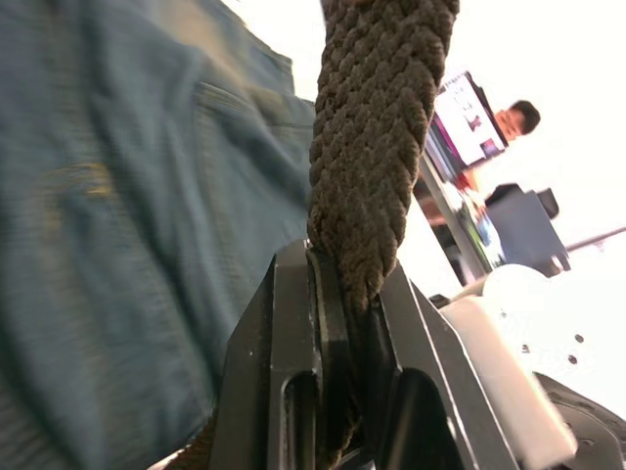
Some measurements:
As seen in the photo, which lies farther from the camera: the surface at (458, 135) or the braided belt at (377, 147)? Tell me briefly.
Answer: The surface at (458, 135), it's more distant.
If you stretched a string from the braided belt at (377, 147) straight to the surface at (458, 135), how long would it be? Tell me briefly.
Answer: 160.3 cm
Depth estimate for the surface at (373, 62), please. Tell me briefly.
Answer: About 7.0 cm from the camera.
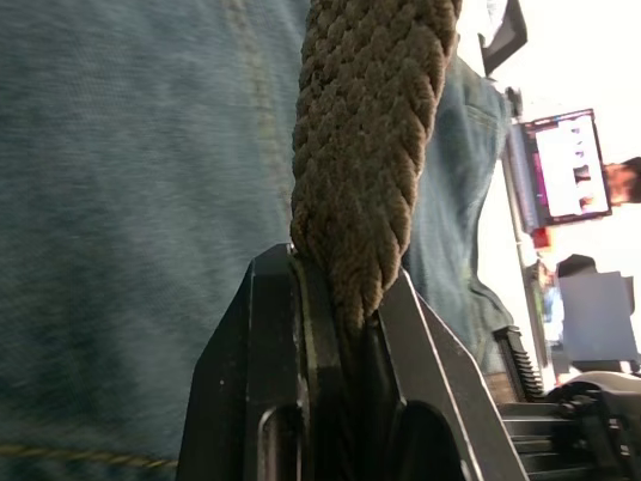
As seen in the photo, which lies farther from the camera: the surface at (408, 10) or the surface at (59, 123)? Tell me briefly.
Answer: The surface at (59, 123), it's more distant.
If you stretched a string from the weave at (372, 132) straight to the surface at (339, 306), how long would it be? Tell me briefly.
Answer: 2.5 cm
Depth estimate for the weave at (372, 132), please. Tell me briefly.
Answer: About 6.7 cm from the camera.
